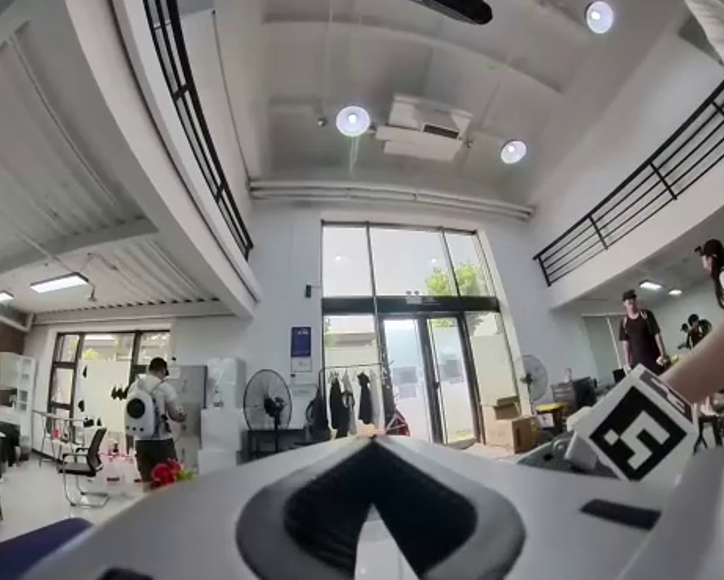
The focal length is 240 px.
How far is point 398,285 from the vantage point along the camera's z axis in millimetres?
4168

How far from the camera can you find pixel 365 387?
9.855 feet

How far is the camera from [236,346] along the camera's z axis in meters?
3.085

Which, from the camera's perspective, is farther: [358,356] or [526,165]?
[526,165]

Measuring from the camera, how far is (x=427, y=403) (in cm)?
335.6

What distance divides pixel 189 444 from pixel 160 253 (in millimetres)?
2219

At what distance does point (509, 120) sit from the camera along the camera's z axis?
378.2 cm

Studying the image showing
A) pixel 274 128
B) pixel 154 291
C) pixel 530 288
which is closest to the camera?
pixel 154 291

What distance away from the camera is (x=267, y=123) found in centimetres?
369.0

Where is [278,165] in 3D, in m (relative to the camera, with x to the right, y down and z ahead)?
(-1.675, -2.546, 4.478)

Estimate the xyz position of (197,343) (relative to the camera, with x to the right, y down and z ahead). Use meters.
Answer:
(-2.415, 0.724, 2.998)

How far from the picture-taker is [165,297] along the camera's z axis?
115.82 inches

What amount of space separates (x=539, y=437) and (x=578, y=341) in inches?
108.99

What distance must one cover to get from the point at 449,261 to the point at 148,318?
17.851 ft

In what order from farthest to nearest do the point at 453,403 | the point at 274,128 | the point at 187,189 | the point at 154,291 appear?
the point at 274,128
the point at 453,403
the point at 154,291
the point at 187,189

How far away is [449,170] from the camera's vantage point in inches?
191.78

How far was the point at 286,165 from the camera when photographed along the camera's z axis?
14.844 ft

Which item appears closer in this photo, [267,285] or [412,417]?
[412,417]

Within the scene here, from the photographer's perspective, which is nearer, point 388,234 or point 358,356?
point 358,356

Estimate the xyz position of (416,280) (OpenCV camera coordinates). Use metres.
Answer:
(1.006, -0.184, 4.284)

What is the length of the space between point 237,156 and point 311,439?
4.256 m

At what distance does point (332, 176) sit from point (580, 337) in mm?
6230

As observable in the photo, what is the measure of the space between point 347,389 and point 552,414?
3.004m
